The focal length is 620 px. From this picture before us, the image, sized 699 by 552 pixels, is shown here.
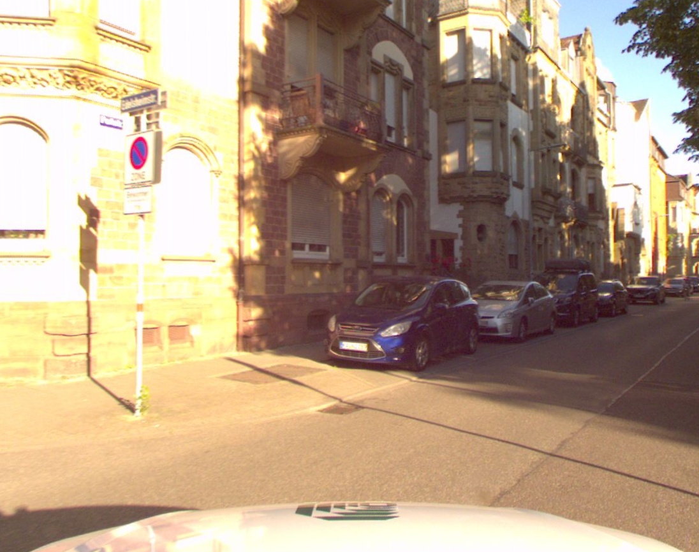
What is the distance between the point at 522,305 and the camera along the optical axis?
15583 mm

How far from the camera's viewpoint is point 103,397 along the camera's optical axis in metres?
8.05

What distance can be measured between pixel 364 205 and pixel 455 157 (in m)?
9.85

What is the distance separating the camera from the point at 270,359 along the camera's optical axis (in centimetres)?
1149

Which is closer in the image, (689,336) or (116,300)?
(116,300)

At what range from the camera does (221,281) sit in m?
11.9

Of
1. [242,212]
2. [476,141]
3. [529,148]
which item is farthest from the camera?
[529,148]

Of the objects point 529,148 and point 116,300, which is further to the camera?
point 529,148

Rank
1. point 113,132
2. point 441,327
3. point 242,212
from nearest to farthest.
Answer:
point 113,132 < point 441,327 < point 242,212

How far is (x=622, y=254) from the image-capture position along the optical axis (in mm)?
47054

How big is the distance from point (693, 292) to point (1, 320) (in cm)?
4386

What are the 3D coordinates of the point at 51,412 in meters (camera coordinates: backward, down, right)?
(-7.17, 1.57, -3.48)

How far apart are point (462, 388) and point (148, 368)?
511 centimetres

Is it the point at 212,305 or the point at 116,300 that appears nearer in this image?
the point at 116,300

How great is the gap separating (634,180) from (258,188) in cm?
4739

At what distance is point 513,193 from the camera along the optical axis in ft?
87.1

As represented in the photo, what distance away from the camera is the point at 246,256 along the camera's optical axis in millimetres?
12368

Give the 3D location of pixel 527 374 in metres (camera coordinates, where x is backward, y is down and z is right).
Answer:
(-10.54, 1.64, 3.00)

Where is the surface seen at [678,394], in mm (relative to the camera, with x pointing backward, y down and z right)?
(-8692, 1614, 4549)

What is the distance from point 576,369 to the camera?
438 inches

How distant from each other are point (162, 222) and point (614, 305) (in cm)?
2038

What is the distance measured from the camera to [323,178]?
14557 millimetres

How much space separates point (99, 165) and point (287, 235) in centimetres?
455
